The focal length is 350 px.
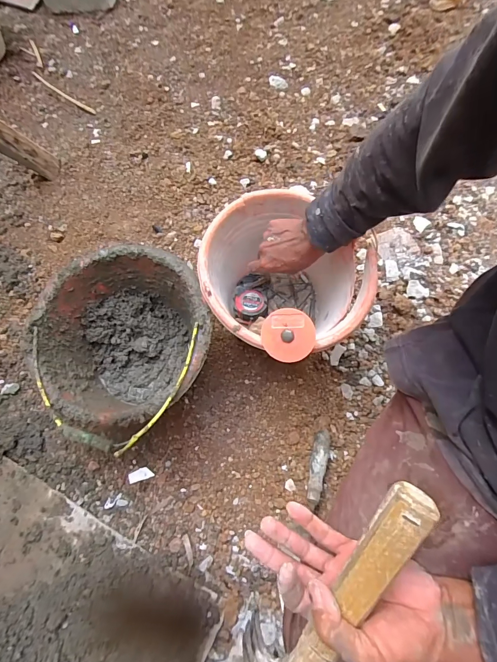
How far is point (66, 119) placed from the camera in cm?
91.6

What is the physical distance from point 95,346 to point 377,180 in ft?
1.78

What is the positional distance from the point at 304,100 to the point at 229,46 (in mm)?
293

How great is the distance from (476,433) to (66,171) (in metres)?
0.98

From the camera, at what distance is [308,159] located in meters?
0.85

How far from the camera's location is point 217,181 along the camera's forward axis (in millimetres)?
832

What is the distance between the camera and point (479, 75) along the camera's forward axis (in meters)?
0.22

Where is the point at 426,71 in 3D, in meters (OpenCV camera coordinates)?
(0.481, -0.700, 0.941)

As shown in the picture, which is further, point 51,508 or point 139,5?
point 139,5

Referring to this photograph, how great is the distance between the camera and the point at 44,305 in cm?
54.5

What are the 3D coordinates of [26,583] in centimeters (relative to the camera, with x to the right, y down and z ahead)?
(-37.1, 42.1, 57.1)

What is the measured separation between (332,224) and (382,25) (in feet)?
2.97

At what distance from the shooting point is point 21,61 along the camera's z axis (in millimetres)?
988

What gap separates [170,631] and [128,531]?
6.58 inches

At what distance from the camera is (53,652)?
1.760 feet

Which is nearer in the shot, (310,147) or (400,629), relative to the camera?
(400,629)

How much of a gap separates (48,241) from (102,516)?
1.973ft

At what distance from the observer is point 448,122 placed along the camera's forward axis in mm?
262

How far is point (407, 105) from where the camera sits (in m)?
0.37

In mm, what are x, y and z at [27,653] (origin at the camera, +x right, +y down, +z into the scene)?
(-348, 508, 539)

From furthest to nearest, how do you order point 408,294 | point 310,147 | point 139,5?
point 139,5
point 310,147
point 408,294

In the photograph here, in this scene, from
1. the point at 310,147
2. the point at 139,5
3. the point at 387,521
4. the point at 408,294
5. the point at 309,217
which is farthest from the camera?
the point at 139,5

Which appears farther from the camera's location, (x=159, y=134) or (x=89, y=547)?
(x=159, y=134)
